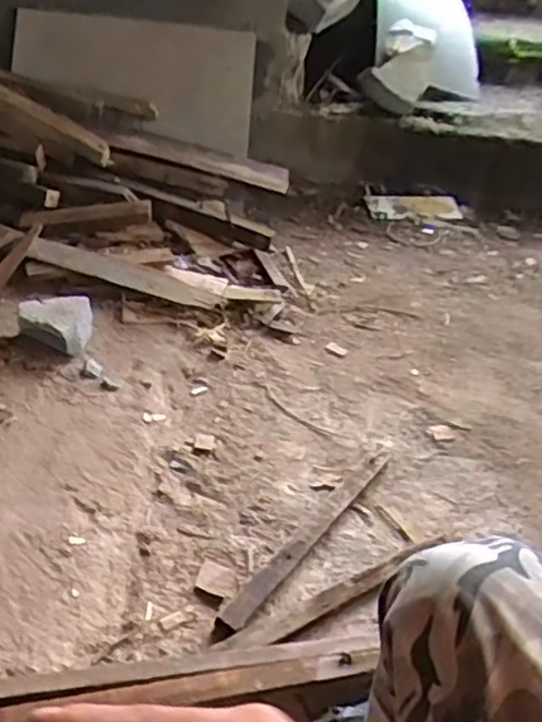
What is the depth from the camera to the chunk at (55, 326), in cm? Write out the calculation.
Edge pixels: (18, 326), (93, 326)
Real size across the view ≈ 13.7 cm
Size in pixels = 93 - 18 = 75 px
Focal length ≈ 710 px
Depth = focal length · real size / size in pixels = 710 · 13.7 / 75 = 129.7 cm
